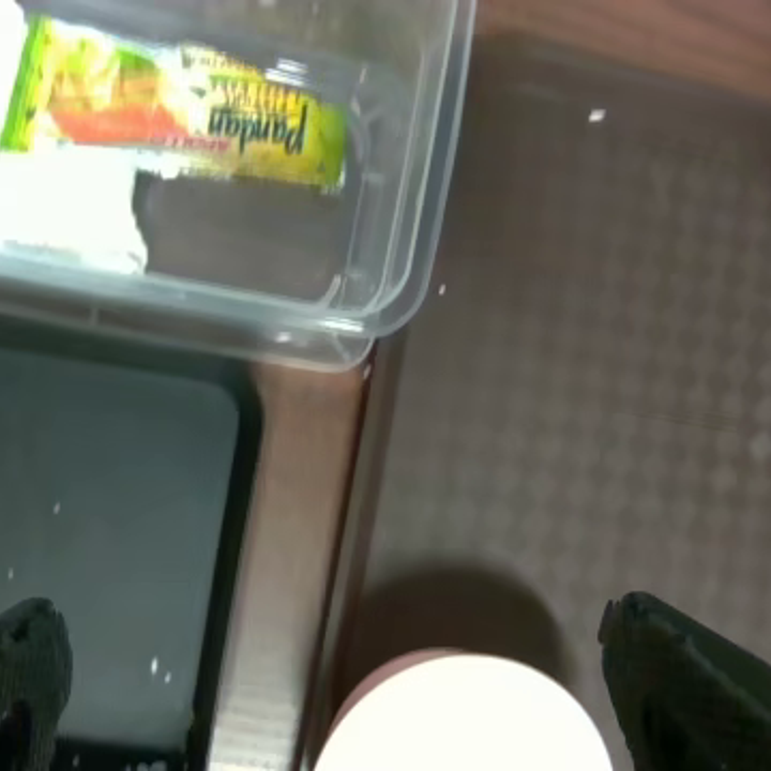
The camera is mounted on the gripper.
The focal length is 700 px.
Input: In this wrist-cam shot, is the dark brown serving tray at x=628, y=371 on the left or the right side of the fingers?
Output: right
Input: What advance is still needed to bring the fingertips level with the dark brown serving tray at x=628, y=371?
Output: approx. 22.7 centimeters
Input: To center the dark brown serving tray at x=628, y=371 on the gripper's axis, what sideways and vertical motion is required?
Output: right by 14.0 centimeters, down by 6.5 centimeters
